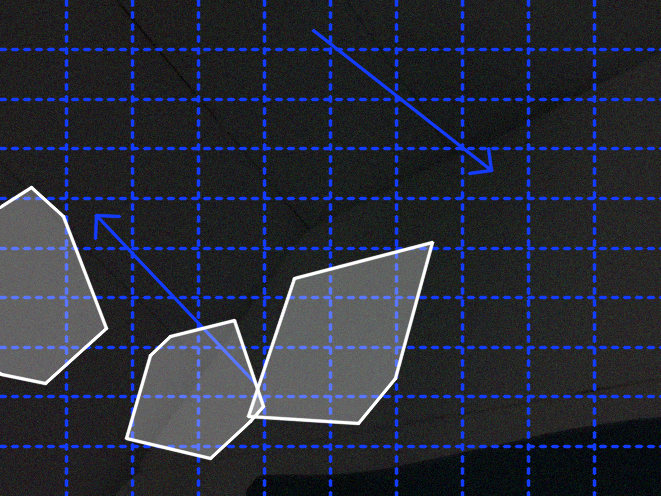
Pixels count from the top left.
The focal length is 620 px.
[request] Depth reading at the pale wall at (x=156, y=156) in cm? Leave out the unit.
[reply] 110.1
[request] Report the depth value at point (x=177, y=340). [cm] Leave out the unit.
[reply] 106.3
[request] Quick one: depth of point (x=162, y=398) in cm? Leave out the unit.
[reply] 102.1
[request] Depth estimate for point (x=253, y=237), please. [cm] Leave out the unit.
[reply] 121.2
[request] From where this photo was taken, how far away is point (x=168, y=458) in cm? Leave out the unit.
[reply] 86.3
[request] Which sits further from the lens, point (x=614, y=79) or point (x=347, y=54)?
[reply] point (x=347, y=54)
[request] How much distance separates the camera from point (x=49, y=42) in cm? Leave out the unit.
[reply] 100.6
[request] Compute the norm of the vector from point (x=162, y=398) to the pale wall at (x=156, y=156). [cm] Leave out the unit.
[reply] 41.4
